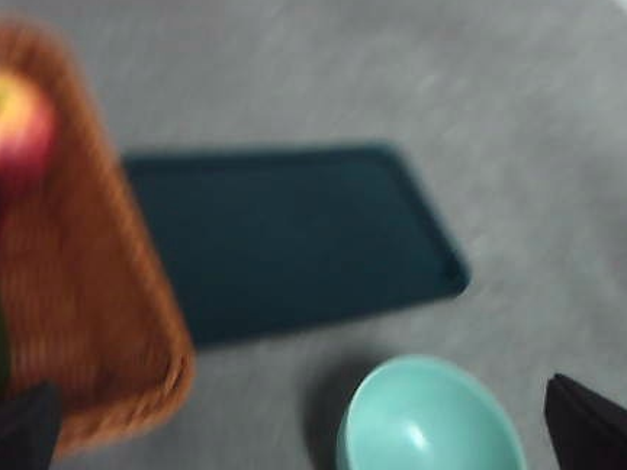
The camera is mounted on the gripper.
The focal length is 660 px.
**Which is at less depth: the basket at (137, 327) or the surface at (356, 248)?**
The basket at (137, 327).

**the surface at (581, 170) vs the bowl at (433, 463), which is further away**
The surface at (581, 170).

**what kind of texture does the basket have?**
It has a woven, wicker-like texture.

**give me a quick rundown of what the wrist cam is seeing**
A blurry view of a grey surface with a brown woven basket on the left, a dark rectangular tray in the middle and a mint-green bowl at the bottom. A red and yellow round fruit sits in the basket. Dark gripper tips show at the lower left and right edges.

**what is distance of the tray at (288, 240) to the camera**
Approximately 497 millimetres.

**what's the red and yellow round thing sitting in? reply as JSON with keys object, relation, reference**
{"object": "red and yellow round fruit", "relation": "in", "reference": "brown woven basket"}

